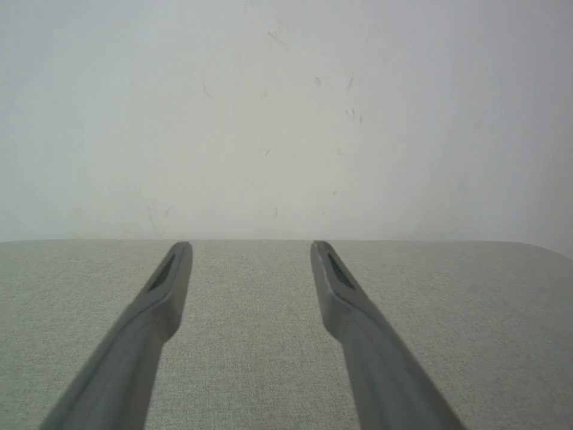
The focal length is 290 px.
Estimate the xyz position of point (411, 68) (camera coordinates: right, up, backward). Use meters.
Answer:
(0.224, 0.263, -0.540)

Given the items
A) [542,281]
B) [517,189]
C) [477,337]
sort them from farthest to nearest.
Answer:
1. [517,189]
2. [542,281]
3. [477,337]

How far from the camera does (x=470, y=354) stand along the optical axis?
0.292 meters

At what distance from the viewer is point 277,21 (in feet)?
1.513

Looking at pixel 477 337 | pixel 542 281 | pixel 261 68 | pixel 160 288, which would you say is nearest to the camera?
pixel 160 288

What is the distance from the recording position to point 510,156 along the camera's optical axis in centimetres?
67.2

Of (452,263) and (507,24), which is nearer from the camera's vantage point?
(452,263)

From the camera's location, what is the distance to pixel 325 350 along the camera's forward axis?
10.94 inches

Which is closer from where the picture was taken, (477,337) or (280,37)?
(477,337)

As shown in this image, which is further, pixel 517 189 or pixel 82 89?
pixel 517 189

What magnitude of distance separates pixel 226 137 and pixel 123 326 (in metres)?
0.501

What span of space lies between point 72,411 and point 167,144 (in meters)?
0.529

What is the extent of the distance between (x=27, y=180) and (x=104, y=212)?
5.69 inches

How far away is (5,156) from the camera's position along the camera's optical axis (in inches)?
18.52

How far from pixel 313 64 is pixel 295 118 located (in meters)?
0.095

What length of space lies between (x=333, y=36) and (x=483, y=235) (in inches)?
23.89

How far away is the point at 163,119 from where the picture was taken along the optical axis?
1.626ft

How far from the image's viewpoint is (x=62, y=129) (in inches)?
18.49

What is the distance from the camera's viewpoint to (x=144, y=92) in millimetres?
469

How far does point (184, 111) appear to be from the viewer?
496 mm

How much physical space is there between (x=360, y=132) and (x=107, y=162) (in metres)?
0.478

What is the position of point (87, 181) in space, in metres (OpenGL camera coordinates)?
(-0.374, 0.063, -0.520)

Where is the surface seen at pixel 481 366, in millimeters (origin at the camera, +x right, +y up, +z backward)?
(177, -137, -280)
